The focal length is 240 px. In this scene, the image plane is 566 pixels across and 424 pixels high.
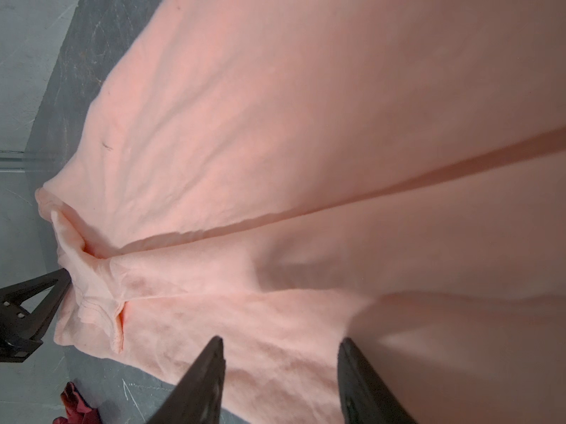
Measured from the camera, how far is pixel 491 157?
6.8 centimetres

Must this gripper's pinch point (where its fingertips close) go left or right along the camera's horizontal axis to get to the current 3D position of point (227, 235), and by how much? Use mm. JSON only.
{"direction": "left", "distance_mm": 29}

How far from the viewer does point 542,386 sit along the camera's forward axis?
0.226 ft

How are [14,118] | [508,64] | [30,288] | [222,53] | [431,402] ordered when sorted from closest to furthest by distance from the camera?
[508,64]
[431,402]
[222,53]
[30,288]
[14,118]

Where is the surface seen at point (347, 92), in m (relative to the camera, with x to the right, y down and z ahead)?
(0.024, -0.042, 0.088)

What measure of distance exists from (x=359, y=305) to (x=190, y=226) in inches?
4.19

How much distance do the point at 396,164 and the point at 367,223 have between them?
2.2 cm

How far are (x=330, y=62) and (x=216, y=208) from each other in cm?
8.8

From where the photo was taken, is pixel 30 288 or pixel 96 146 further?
pixel 30 288

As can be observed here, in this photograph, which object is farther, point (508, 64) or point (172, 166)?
point (172, 166)

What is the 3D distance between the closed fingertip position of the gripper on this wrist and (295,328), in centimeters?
2.6

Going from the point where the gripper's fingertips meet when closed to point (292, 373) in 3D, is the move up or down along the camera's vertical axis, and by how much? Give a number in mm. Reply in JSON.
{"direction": "down", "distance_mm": 29}

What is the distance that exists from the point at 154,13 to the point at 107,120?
9.4cm

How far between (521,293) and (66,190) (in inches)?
15.50

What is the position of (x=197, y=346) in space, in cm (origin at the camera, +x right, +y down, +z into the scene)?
(-5.8, 8.5, 16.0)

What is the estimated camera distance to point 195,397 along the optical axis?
2.53 inches

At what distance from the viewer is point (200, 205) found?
5.55 inches

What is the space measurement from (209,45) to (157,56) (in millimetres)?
53

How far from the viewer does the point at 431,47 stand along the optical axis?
0.07m

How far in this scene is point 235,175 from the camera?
0.404 ft

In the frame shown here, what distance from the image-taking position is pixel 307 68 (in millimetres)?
95

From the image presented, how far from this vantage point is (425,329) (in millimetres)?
85

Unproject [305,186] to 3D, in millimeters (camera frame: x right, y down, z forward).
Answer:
(10, -10, 103)

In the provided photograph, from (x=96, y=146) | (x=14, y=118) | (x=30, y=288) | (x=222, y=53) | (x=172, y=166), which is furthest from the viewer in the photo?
(x=14, y=118)

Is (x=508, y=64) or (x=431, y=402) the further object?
(x=431, y=402)

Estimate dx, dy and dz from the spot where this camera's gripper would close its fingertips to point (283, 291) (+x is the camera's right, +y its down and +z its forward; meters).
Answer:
(0.001, -0.013, 0.025)

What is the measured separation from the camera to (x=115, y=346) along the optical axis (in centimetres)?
23.1
